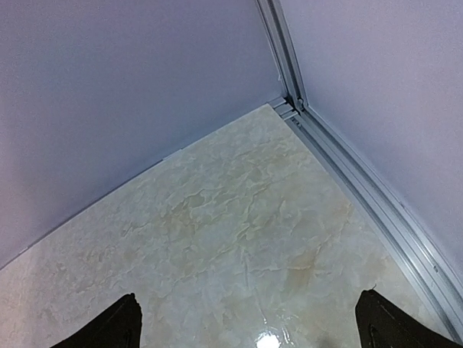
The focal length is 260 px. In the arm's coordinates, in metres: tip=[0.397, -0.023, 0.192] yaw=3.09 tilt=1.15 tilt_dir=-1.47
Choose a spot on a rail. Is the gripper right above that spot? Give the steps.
Rail: at (367, 193)
Spot straight below the gripper: (309, 336)
Offset right in the image ≈ 0.097 m
Offset up in the image ≈ 0.159 m
Image right, in the arm's axes = (cos(yaw), sin(yaw)) = (cos(3.09), sin(3.09)) = (-0.999, 0.052)
Image up, in the arm's axes = (-sin(yaw), cos(yaw)) = (-0.052, -0.999)
Move = offset right * image right + offset up * image up = 0.097 * (-0.999, 0.052) + 0.159 * (-0.052, -0.999) = (-0.105, -0.154) m
New position = tip + move = (0.397, -0.023) + (-0.105, -0.154) = (0.292, -0.177) m
Distance to move = sqrt((-0.105)^2 + (-0.154)^2) = 0.186 m
Lined up (within 0.02 m)? 0.186 >= 0.02, so no
